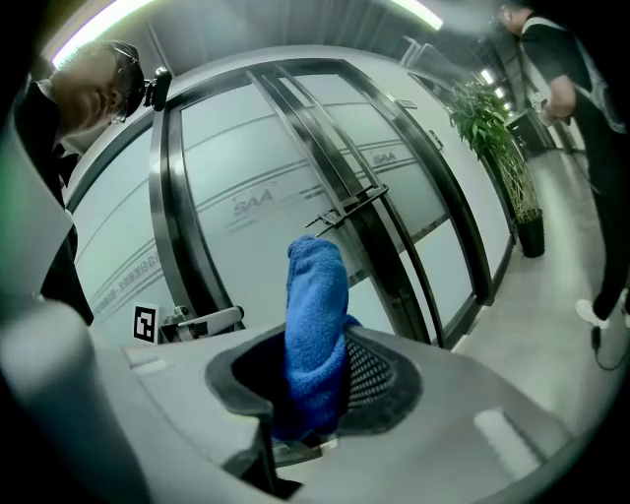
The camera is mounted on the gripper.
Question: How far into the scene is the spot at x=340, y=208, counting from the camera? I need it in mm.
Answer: Close to 578 mm.

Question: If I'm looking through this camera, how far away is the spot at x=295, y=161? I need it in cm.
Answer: That's 68.1 cm.

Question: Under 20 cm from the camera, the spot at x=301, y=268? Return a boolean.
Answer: true

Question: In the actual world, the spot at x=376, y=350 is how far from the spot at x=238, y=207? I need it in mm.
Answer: Roughly 707 mm.

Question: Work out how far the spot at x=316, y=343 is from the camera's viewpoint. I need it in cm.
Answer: The camera is 8.0 cm from the spot at x=316, y=343.

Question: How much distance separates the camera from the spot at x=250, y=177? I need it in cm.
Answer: The depth is 63.3 cm.

